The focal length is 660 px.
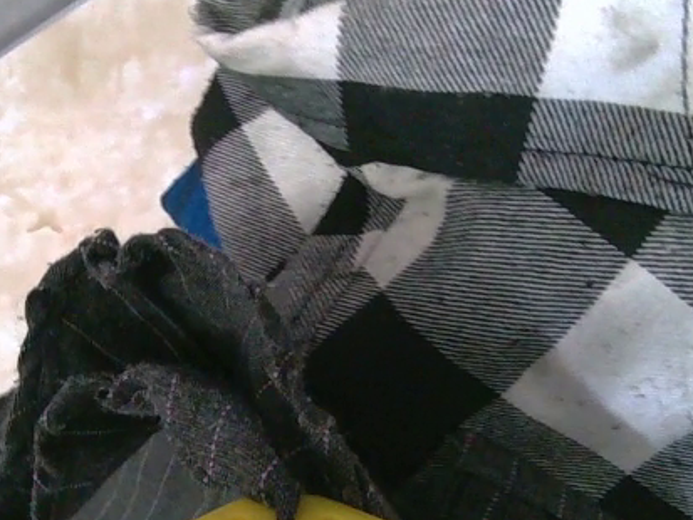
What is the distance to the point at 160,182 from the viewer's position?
34.2 centimetres

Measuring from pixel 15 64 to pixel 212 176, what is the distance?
0.914 ft

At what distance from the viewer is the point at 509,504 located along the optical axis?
12.8 centimetres

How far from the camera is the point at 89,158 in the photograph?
0.361 m

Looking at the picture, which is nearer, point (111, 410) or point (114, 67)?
point (111, 410)

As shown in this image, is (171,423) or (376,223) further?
(376,223)

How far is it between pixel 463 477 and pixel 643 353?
4.3 cm

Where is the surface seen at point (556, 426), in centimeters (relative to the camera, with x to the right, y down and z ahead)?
(4.4, 3.5, 14.2)

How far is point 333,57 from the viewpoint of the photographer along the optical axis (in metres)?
0.131

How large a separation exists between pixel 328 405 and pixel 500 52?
82mm

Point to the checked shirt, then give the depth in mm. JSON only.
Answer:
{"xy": [542, 205], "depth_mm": 133}

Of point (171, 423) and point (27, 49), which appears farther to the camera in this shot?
point (27, 49)

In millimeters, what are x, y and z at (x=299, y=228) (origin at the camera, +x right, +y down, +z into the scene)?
(-12, -8, 171)

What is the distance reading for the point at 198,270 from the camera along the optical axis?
11.3 cm

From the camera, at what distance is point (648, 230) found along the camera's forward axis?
0.127m

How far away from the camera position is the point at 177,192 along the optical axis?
0.239 meters

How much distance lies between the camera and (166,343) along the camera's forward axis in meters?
0.119

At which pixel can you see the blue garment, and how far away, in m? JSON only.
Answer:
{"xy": [185, 200], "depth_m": 0.236}

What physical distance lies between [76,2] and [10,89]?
0.221 ft
